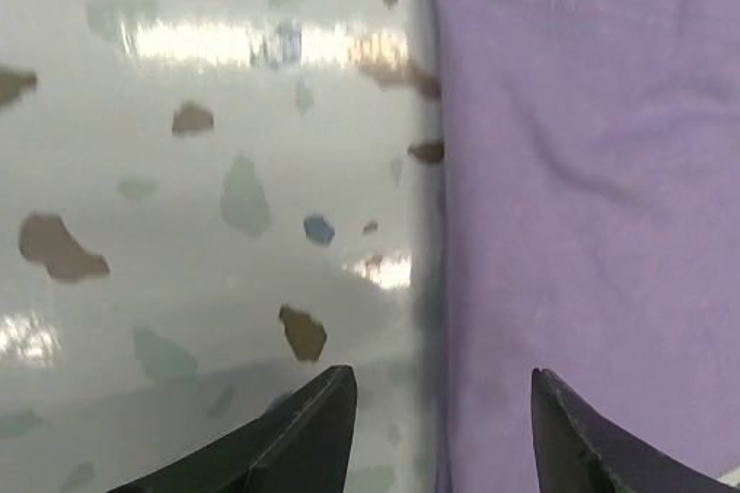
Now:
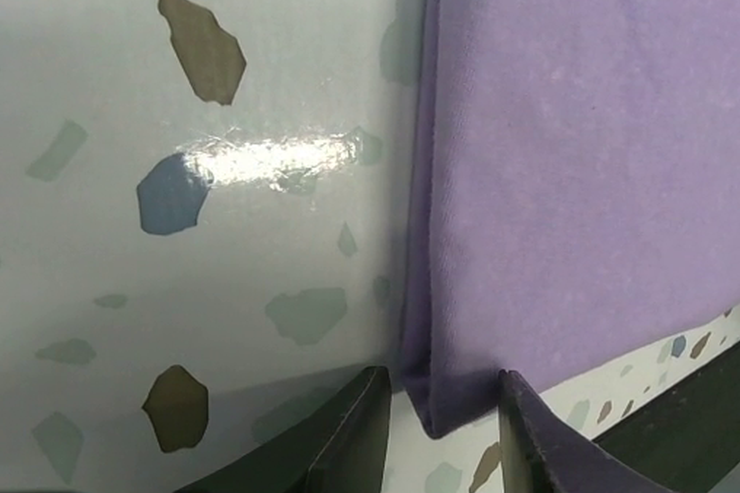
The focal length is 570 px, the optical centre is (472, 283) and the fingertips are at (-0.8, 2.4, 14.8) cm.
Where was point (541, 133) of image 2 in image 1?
[529, 354]
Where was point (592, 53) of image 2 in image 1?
[566, 294]
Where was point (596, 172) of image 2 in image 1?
[581, 373]
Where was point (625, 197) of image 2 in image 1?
[612, 385]
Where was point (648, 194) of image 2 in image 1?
[633, 383]
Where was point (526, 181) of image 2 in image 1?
[520, 387]
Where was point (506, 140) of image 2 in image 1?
[501, 362]
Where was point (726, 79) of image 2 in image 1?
[697, 285]
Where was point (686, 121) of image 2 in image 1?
[662, 323]
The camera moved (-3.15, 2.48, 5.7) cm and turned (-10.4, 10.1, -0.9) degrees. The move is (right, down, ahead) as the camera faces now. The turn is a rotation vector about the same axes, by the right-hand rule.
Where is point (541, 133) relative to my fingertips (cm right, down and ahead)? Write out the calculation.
In image 1: (529, 354)
Lens distortion: small
Corrected for the turn = (529, 354) rotated by (10.4, -10.1, 0.9) degrees = (428, 250)
Parallax in y = 250 - 133 = 117 px
Pixels from centre = 250 - 283 = -33 px
Depth = (focal length * move down - pixels from centre * move ahead) / parallax = (570 * 2.48 - (-33) * 5.7) / 117 = (1413.6 - (-188.1)) / 117 = 1601.7 / 117 = 13.7 cm
Right of the camera = (x - centre x) * depth / focal length = (541 - 472) * 13.7 / 570 = 1.7 cm
Down from the camera = (y - centre y) * depth / focal length = (133 - 283) * 13.7 / 570 = -3.6 cm
Offset = (right, down, depth) - fingertips = (1.7, -3.6, 13.7) - (-0.8, 2.4, 14.8) = (2.5, -6.0, -1.1) cm
Would closing now pinch that exact spot? no
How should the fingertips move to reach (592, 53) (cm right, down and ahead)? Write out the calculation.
In image 1: (566, 294)
Lens distortion: small
Corrected for the turn = (566, 294) rotated by (10.4, -10.1, 0.9) degrees = (466, 191)
Parallax in y = 191 - 53 = 138 px
Pixels from centre = 191 - 283 = -92 px
Depth = (focal length * move down - pixels from centre * move ahead) / parallax = (570 * 2.48 - (-92) * 5.7) / 138 = (1413.6 - (-524.4)) / 138 = 1938 / 138 = 14.0 cm
Right of the camera = (x - centre x) * depth / focal length = (592 - 472) * 14.0 / 570 = 2.9 cm
Down from the camera = (y - centre y) * depth / focal length = (53 - 283) * 14.0 / 570 = -5.6 cm
Offset = (right, down, depth) - fingertips = (2.9, -5.6, 14.0) - (-0.8, 2.4, 14.8) = (3.7, -8.0, -0.8) cm
Would closing now pinch that exact spot? no
